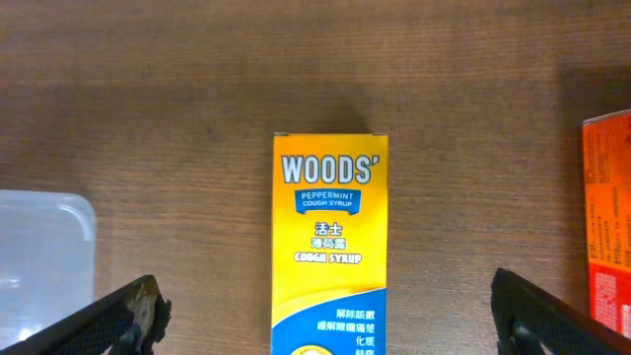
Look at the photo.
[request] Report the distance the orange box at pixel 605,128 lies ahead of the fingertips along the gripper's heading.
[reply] 0.088 m
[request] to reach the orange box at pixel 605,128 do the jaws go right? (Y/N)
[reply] Y
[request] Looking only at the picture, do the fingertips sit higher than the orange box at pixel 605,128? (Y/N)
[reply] N
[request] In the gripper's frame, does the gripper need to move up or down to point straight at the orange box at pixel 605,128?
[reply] up
